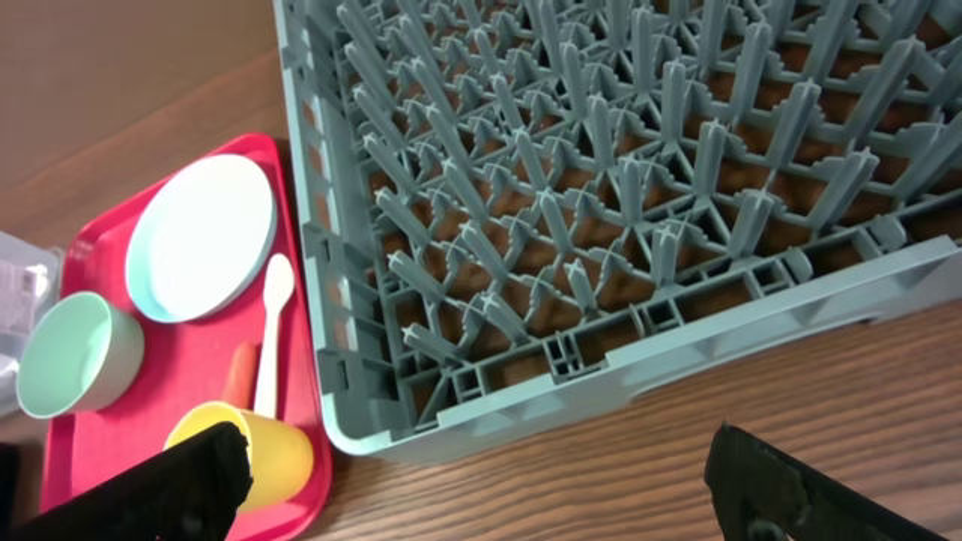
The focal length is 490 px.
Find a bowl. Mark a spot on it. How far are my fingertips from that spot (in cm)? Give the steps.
Where the fingertips would meet: pixel (475, 448), depth ≈ 9.5 cm
Bowl: pixel (81, 358), depth ≈ 48.3 cm
Ahead = object depth − fingertip depth = 48.3 − 9.5 = 38.8 cm
Right of the fingertips ≈ -39.5 cm
Down from the fingertips ≈ 5.4 cm
Total distance = √(ahead² + right² + down²) = √(38.8² + (-39.5)² + 5.4²) = 55.6 cm
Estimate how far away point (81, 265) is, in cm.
55.9
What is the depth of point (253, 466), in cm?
30.4
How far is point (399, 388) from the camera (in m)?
0.365
